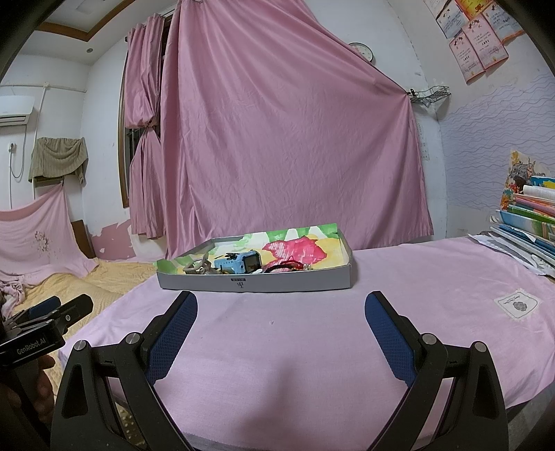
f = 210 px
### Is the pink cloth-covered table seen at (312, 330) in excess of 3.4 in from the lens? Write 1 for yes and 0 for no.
1

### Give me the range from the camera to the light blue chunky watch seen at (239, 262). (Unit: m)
approx. 0.352 m

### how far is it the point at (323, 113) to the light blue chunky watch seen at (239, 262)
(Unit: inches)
approx. 41.0 in

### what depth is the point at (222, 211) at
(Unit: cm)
approx. 115.3 cm

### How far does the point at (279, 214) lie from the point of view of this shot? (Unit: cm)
approx. 116.0 cm

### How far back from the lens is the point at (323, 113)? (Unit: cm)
approx. 104.1 cm

